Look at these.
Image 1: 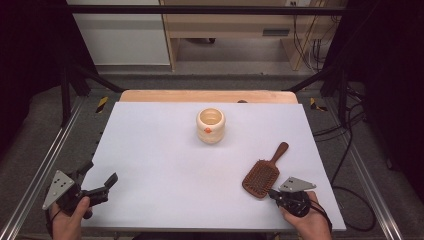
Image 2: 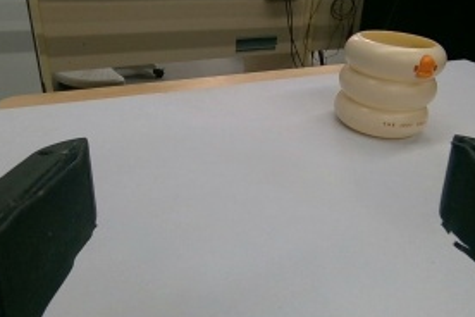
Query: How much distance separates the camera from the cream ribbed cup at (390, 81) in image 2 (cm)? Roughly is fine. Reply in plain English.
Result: The cream ribbed cup at (390, 81) in image 2 sits about 38 cm away.
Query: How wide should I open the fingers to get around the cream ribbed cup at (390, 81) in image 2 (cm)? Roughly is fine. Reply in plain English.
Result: Something like 10 cm.
